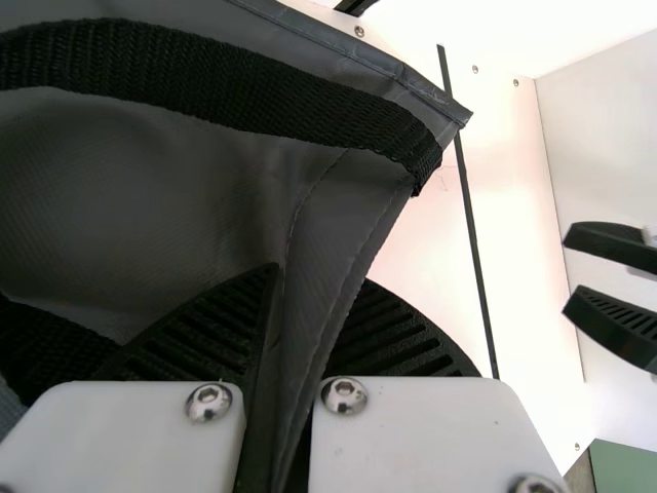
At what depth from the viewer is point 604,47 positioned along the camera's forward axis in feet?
2.197

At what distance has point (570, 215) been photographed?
28.84 inches

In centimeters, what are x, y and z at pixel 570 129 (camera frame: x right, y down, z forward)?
(43.9, -20.0, 72.1)

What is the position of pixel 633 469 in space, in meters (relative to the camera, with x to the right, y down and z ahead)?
(1.321, 0.993, 1.721)

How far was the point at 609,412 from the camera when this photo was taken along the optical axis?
0.725m

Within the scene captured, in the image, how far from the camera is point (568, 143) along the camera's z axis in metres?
0.725

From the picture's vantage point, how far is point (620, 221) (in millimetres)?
668

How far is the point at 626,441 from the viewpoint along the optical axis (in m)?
0.705

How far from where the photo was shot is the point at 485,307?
571mm

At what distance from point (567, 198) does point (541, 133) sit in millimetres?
132

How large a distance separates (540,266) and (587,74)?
1.142 ft

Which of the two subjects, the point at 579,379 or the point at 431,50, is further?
the point at 579,379

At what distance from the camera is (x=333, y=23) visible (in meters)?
0.451

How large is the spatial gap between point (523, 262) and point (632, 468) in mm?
1748

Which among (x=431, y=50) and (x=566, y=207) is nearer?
(x=431, y=50)

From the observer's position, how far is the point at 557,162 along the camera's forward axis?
0.741m

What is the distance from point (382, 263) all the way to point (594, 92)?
0.544m

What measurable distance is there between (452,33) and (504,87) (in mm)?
175

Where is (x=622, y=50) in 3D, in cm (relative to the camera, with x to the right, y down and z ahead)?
(48.8, -31.4, 65.8)

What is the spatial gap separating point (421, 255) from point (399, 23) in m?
0.301
